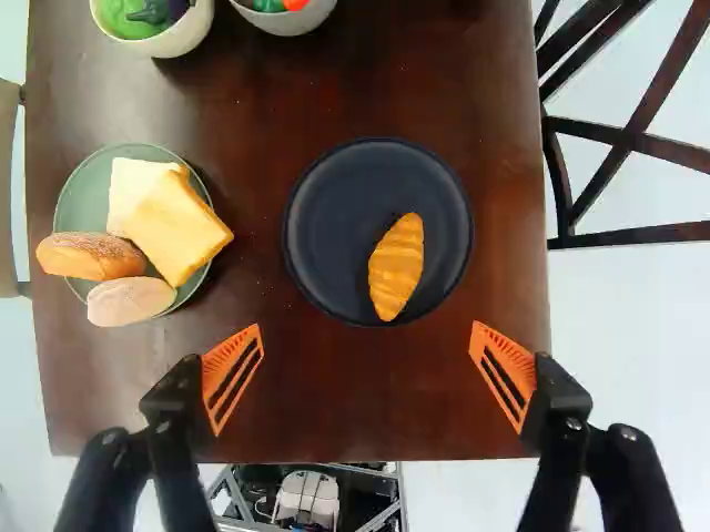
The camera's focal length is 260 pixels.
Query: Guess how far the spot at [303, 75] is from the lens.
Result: 0.373m
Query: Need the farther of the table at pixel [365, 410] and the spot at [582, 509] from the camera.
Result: the spot at [582, 509]
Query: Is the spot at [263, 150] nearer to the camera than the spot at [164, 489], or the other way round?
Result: the spot at [164, 489]
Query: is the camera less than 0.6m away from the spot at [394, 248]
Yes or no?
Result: yes
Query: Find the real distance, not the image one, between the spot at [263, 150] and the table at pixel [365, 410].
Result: 0.406m
